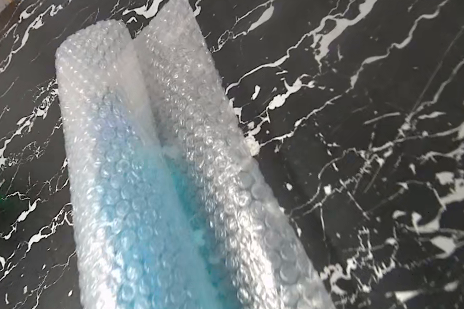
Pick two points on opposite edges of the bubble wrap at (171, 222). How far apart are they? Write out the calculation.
Actual span ≈ 13.8 cm
Edges: (75, 236), (279, 208)
Span in the image = √((279 − 75)² + (236 − 208)²) = 206 px
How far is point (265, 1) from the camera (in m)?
0.289
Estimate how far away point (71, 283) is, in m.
0.297
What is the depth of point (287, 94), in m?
0.253
